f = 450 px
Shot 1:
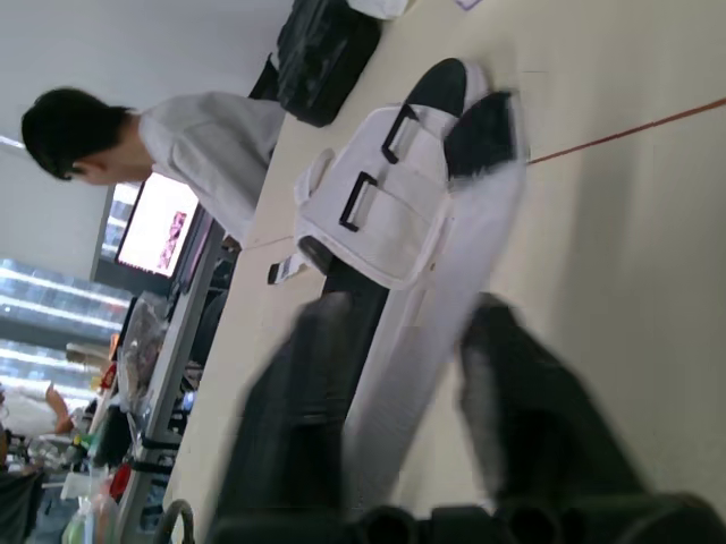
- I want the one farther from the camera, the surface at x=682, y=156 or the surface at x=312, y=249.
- The surface at x=312, y=249, it's more distant.
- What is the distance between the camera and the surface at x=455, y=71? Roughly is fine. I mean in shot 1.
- I'd estimate 11 in.
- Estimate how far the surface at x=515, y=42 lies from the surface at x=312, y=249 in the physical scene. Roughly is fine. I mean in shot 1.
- Just about 7 in.
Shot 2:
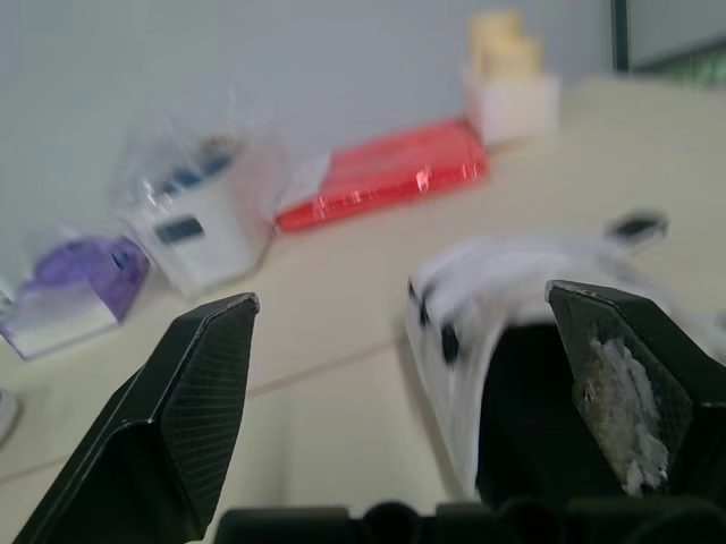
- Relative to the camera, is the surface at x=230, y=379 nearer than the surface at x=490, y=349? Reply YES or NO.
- YES
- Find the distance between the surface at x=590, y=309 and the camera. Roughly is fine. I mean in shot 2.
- About 3 in.
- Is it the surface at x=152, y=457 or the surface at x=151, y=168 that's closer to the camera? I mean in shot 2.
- The surface at x=152, y=457 is in front.
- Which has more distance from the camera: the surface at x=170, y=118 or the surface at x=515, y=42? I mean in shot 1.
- My answer is the surface at x=170, y=118.
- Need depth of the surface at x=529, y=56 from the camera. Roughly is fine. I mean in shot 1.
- 10 in from the camera.
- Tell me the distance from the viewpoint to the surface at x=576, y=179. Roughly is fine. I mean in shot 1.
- The camera is 8 in from the surface at x=576, y=179.
